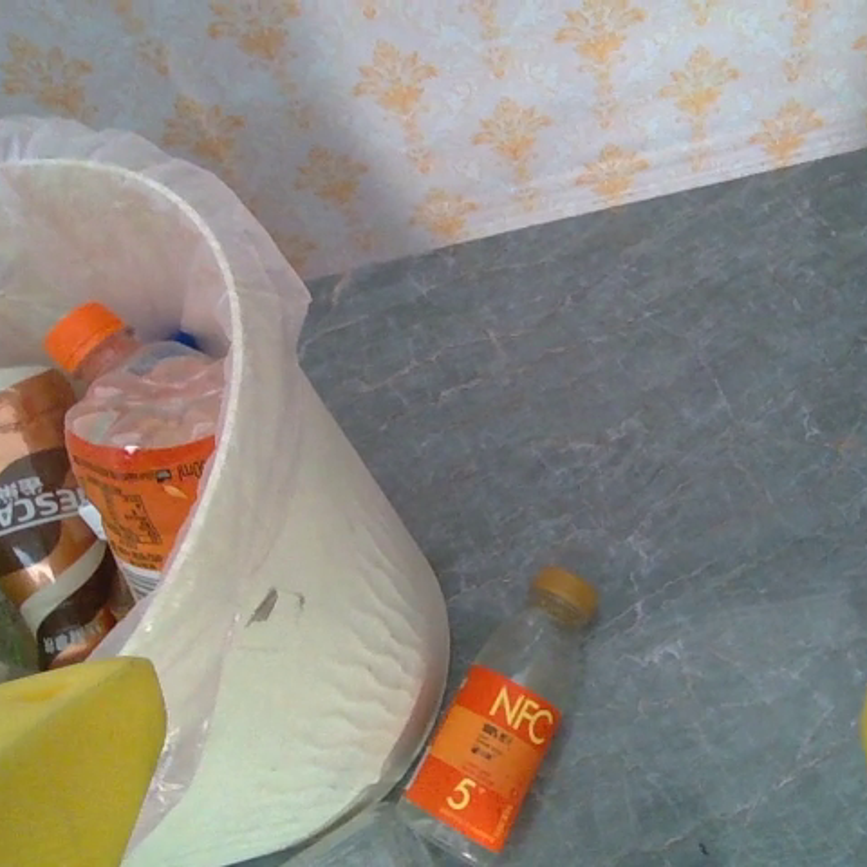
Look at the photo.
Operator: Depth estimate for the orange NFC bottle, please.
(a) 667 millimetres
(b) 1206 millimetres
(c) 2181 millimetres
(d) 369 millimetres
Robot: d
Operator: In the tool frame, what's the up-or-down component of the offset to the orange NFC bottle from the tool axis?
(a) down by 224 millimetres
(b) up by 224 millimetres
Robot: a
Operator: Tell me the sideways distance I'd have to cover to line up with the orange NFC bottle.
Robot: left by 7 millimetres
